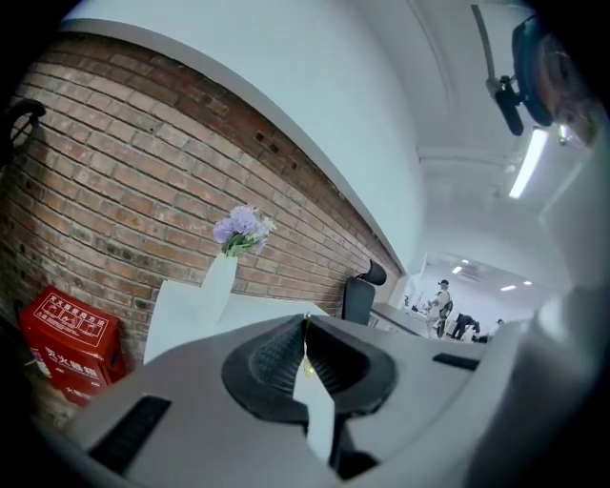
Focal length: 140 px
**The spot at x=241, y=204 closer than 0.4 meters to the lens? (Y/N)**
N.

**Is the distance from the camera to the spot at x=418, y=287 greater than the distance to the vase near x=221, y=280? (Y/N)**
Y.

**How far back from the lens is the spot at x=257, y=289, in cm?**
It's 65.3 centimeters away.

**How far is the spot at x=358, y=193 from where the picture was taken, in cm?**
Somewhere near 74.4 centimeters.

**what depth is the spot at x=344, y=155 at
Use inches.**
23.9 inches.

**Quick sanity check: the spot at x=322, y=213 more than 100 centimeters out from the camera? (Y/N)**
N.

